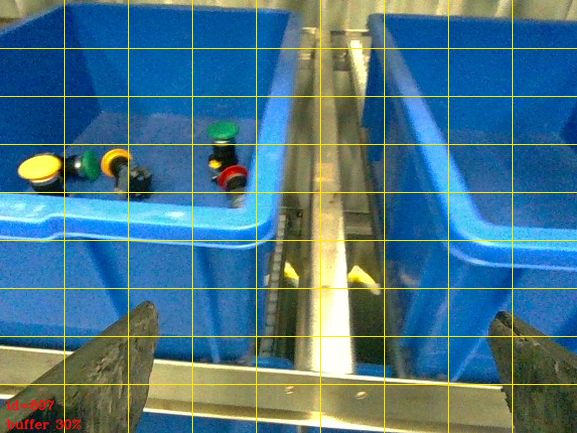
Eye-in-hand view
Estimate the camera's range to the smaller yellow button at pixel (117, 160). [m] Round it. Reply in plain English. The estimated depth of the smaller yellow button at pixel (117, 160) from the camera is 0.52 meters.
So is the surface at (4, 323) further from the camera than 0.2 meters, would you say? yes
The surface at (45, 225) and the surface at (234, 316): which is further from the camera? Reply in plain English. Checking the surface at (45, 225) against the surface at (234, 316), the farther from the camera turns out to be the surface at (234, 316).
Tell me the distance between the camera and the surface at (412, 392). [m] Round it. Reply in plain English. The depth of the surface at (412, 392) is 0.30 meters.
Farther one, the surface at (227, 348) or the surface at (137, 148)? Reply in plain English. Measured from the camera, the farther of the surface at (227, 348) and the surface at (137, 148) is the surface at (137, 148).
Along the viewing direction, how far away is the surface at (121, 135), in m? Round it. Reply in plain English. In this image, the depth of the surface at (121, 135) is roughly 0.63 meters.
